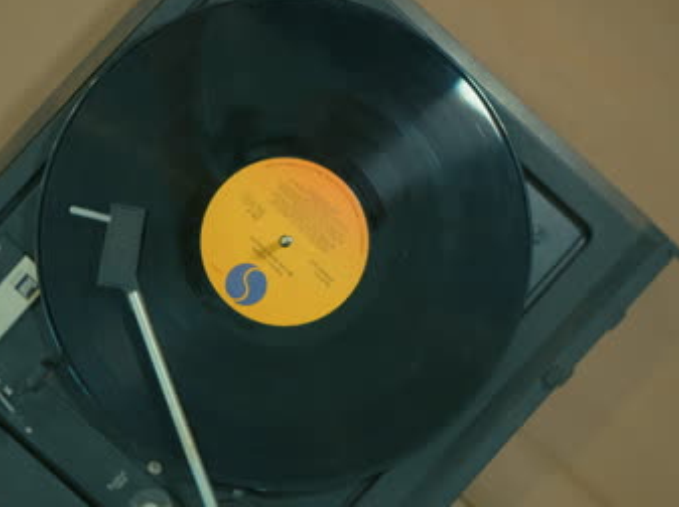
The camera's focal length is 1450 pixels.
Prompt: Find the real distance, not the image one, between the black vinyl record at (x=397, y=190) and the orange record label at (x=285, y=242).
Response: 7.7 cm

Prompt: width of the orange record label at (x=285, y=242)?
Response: 10.3 cm

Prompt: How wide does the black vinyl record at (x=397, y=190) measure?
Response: 29.6 cm

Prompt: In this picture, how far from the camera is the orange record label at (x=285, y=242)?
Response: 89.8 cm

